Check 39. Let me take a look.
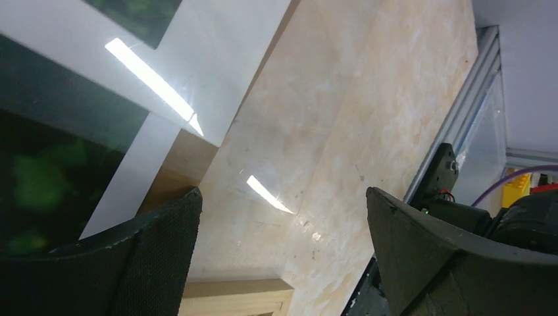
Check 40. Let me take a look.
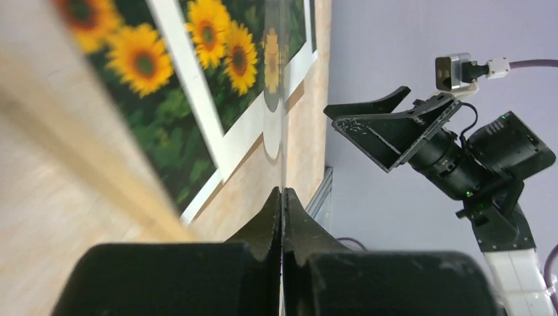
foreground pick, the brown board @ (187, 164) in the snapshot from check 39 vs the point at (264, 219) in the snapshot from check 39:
The brown board @ (187, 164) in the snapshot from check 39
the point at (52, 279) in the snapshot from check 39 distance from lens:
0.053 m
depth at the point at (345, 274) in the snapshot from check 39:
0.265 m
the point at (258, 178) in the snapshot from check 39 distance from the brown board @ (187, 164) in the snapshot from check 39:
0.047 m
